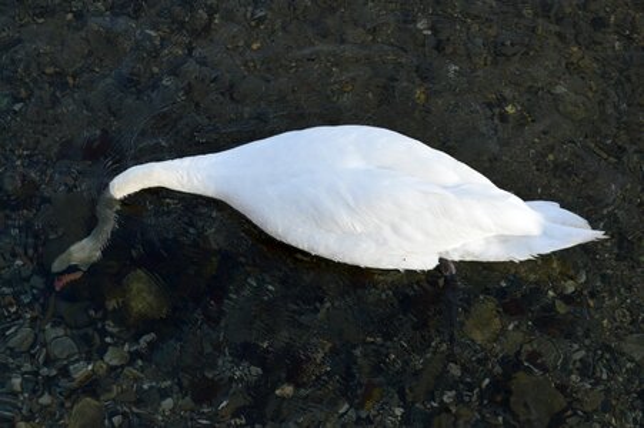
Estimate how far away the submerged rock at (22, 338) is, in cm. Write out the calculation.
Opposite edges: (7, 340), (34, 340)
Real size ≈ 18.8 cm
Apparent size = 34 - 7 = 27 px
Focal length ≈ 900 px
Depth = focal length × real size / apparent size = 900 × 18.8 / 27 = 626.7 cm
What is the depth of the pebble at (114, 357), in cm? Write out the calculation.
Opposite edges: (103, 357), (129, 356)
Real size ≈ 18.7 cm
Apparent size = √((129 - 103)² + (357 - 356)²) = 26 px
Depth = focal length × real size / apparent size = 900 × 18.7 / 26 = 647.3 cm
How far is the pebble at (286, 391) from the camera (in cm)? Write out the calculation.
Opposite edges: (275, 390), (294, 390)
Real size ≈ 13.6 cm
Apparent size = 294 - 275 = 19 px
Depth = focal length × real size / apparent size = 900 × 13.6 / 19 = 644.2 cm
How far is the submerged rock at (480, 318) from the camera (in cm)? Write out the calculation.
Opposite edges: (494, 301), (470, 338)
Real size ≈ 32.4 cm
Apparent size = √((494 - 470)² + (338 - 301)²) = 44 px
Depth = focal length × real size / apparent size = 900 × 32.4 / 44 = 662.7 cm
